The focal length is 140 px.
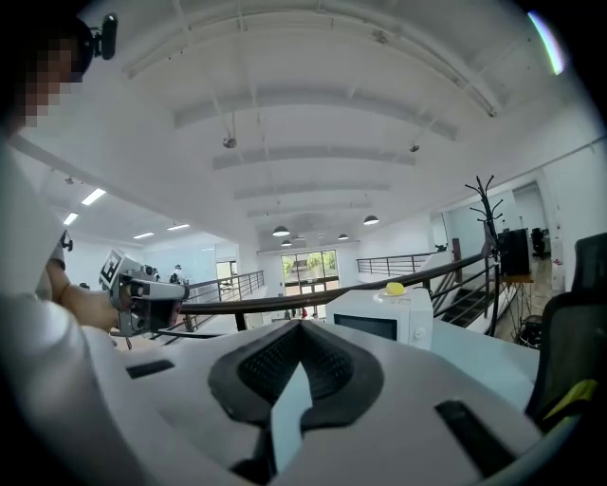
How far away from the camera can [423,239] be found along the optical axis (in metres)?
3.780

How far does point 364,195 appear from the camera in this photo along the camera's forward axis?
5064 millimetres

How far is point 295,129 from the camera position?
227.7 centimetres

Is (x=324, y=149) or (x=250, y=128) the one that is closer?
(x=250, y=128)

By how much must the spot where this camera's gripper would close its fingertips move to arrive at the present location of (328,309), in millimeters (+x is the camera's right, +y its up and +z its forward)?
(117, -227, 490)

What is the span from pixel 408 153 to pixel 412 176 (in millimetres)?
1072

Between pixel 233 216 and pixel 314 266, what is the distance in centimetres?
439.0

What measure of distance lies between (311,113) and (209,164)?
242.3 cm

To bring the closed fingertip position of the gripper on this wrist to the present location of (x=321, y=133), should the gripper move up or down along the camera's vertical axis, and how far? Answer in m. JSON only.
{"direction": "up", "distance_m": 2.325}

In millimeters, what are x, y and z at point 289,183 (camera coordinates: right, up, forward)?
(-422, 1915, 4163)

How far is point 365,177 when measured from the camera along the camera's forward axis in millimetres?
4087

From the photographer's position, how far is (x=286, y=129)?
224.6cm

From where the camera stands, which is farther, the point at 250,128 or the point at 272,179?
the point at 272,179

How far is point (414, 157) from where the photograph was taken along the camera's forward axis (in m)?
3.030

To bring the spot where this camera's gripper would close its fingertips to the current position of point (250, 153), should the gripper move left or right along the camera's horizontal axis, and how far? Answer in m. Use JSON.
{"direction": "left", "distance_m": 1.146}

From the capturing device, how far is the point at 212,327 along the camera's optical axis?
2.492 meters

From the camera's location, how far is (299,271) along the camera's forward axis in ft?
22.962

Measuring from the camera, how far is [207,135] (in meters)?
1.889

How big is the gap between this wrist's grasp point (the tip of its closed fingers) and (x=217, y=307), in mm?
890

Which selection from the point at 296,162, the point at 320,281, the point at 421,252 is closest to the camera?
the point at 296,162

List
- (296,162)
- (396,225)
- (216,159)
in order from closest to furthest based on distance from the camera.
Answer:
1. (216,159)
2. (296,162)
3. (396,225)

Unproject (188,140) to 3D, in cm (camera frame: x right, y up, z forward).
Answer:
(-207.3, 189.6, 180.9)

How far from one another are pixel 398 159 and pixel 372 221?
2.012 meters

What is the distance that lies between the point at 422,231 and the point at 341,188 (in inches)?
117.02

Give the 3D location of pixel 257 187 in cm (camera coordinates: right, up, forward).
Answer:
(-138.8, 177.2, 403.2)

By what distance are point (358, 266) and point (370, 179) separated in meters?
4.465

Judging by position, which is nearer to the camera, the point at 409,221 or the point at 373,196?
the point at 409,221
